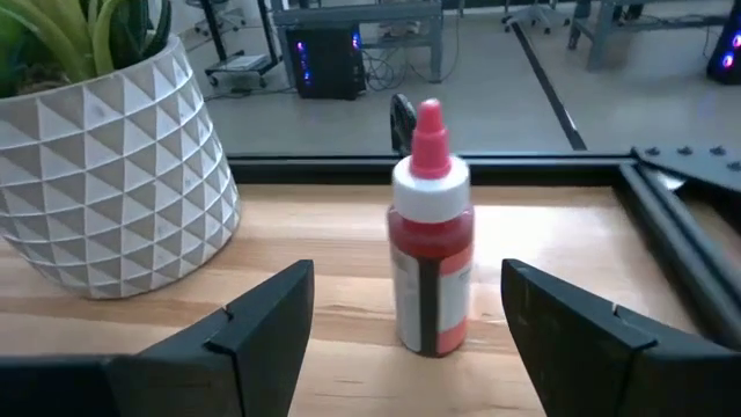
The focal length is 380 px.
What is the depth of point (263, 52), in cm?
336.3
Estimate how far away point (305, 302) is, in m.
0.09
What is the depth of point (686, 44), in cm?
279.6
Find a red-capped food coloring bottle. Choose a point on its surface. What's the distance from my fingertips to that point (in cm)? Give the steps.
Where the fingertips would meet: pixel (413, 274), depth ~ 10.9 cm
Red-capped food coloring bottle: pixel (431, 212), depth ~ 13.2 cm
Ahead = object depth - fingertip depth = 13.2 - 10.9 = 2.3 cm
Right of the fingertips ~ 0.9 cm
Down from the fingertips ~ -1.8 cm
Distance = sqrt(ahead**2 + right**2 + down**2) = sqrt(2.3**2 + 0.9**2 + (-1.8)**2) = 3.1 cm
